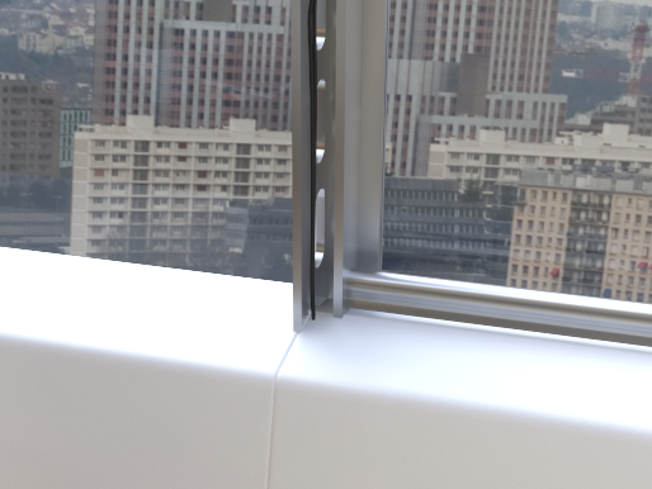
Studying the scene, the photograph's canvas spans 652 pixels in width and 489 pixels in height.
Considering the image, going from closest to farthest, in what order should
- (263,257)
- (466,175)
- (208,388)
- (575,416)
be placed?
(575,416) < (208,388) < (466,175) < (263,257)

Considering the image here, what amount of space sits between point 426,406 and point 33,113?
4.68ft

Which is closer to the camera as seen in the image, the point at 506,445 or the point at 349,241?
the point at 506,445

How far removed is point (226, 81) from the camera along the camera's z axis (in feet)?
9.87

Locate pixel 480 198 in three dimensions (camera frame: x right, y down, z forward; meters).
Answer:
(0.40, -0.12, 2.97)

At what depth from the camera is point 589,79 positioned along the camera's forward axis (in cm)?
277

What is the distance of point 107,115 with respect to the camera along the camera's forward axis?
10.3 ft

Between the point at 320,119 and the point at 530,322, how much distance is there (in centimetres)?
74

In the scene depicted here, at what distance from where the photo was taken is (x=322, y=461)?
107 inches

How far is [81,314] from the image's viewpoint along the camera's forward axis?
2.97 meters

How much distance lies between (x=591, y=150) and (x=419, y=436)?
834mm

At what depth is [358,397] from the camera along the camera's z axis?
2682mm

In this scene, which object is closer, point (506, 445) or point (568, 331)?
point (506, 445)

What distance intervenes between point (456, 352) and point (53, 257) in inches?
51.5

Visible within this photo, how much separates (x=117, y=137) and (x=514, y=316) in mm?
1202

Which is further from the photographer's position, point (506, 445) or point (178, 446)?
point (178, 446)

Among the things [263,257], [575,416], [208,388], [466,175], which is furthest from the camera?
[263,257]

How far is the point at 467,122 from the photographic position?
2.89 meters

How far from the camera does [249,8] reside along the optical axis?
9.53 feet

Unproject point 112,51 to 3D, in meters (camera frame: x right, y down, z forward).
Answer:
(-0.59, -0.53, 3.05)

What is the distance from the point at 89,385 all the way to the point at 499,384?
1023mm

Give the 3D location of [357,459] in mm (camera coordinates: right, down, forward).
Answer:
(73, 514, 2705)

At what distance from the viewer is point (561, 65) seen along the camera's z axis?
9.10 ft
